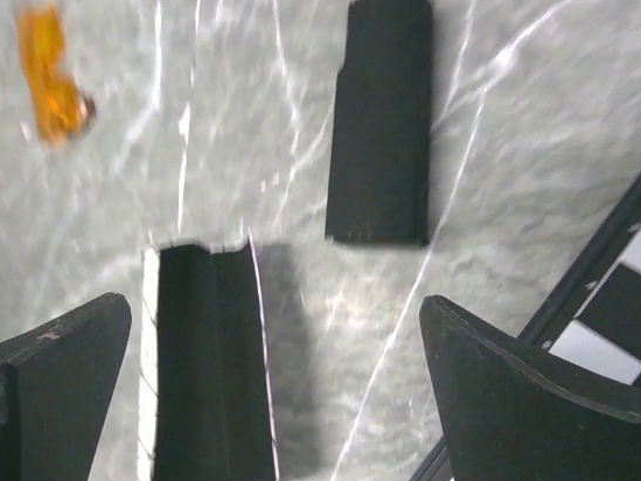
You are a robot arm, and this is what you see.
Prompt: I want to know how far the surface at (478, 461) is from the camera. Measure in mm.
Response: approximately 107 mm

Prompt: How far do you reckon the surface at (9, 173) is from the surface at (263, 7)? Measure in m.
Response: approximately 0.277 m

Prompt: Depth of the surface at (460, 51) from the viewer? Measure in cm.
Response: approximately 33.0 cm

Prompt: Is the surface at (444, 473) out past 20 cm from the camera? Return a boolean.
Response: true

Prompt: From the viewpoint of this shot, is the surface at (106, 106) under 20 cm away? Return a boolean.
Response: false

